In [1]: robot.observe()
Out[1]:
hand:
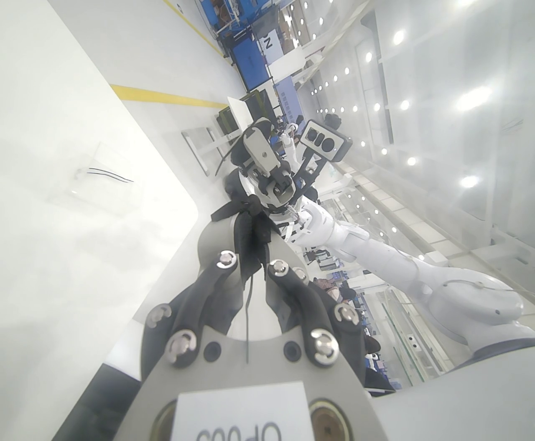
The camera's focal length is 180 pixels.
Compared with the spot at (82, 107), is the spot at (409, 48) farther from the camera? Yes
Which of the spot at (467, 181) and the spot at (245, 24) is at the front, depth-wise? The spot at (467, 181)
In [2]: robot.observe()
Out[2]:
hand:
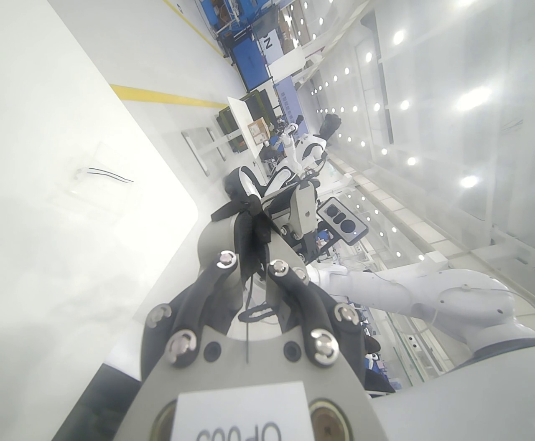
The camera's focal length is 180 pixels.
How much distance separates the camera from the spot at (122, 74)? ~1.42 meters
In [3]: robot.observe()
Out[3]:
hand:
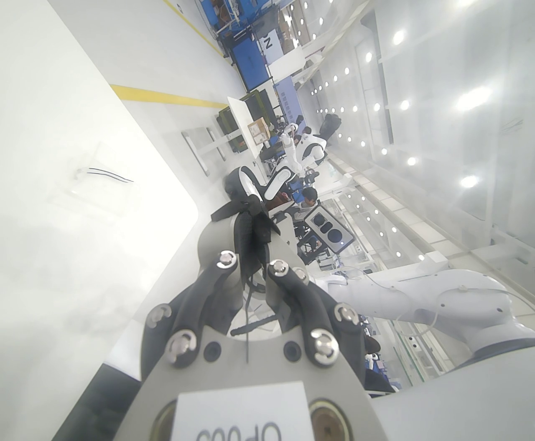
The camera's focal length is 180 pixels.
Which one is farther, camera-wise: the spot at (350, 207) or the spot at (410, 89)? The spot at (350, 207)
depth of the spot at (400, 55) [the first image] ~4.04 meters
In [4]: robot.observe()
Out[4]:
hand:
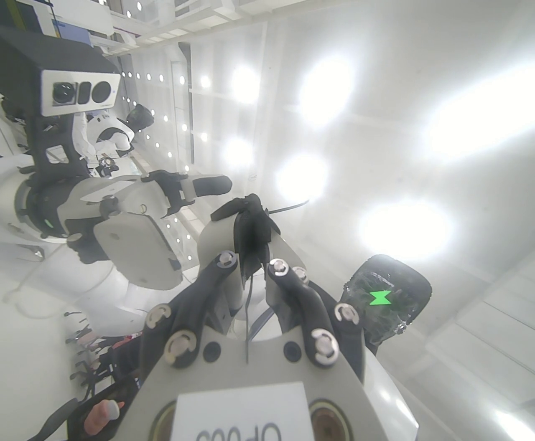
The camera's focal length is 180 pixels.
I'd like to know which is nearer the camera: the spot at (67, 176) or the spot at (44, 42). The spot at (44, 42)
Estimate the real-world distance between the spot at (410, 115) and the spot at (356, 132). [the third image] ~2.06 meters
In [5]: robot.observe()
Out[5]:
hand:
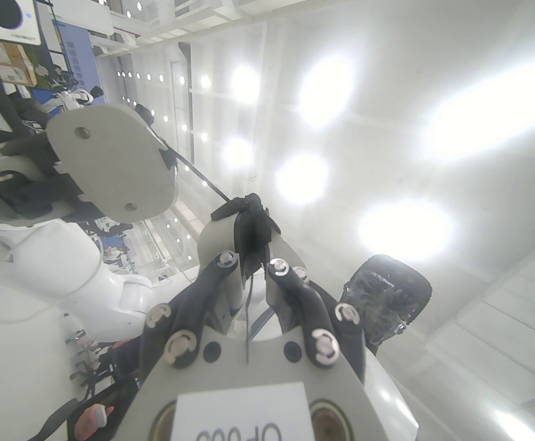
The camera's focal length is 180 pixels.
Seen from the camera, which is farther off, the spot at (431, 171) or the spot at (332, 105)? The spot at (332, 105)
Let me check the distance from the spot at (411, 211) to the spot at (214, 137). ~4.91 meters
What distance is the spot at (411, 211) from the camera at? ~3.00 meters
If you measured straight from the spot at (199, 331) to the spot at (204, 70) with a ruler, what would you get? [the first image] ~4.27 meters
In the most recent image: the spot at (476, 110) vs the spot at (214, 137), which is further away The spot at (214, 137)
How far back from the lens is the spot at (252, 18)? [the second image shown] ~4.62 meters
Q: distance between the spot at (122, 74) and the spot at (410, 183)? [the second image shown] ~6.33 meters
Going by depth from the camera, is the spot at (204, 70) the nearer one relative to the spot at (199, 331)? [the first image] No
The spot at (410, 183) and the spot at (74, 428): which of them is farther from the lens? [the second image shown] The spot at (410, 183)
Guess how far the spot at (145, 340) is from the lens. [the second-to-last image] ~0.07 meters
